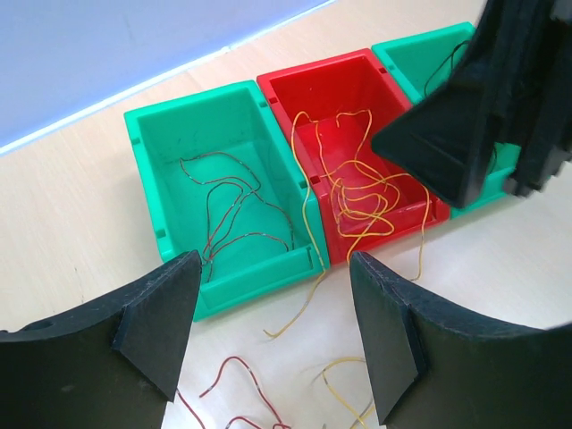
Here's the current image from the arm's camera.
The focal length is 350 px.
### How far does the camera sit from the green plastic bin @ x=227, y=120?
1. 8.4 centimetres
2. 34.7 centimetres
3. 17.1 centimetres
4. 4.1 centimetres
2.

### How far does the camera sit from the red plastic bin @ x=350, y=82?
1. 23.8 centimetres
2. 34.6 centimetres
2.

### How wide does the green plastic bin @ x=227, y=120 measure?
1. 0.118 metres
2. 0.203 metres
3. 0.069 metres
1.

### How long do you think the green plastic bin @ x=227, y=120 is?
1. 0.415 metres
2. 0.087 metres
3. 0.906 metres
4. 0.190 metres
4.

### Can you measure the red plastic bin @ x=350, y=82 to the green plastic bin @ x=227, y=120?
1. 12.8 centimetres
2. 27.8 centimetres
1.

